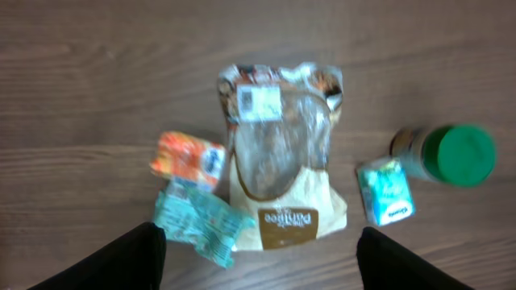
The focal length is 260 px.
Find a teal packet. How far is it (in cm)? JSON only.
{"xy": [389, 205], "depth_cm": 32.2}
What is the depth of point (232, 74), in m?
0.307
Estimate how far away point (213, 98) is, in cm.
32.8
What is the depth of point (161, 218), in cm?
30.5
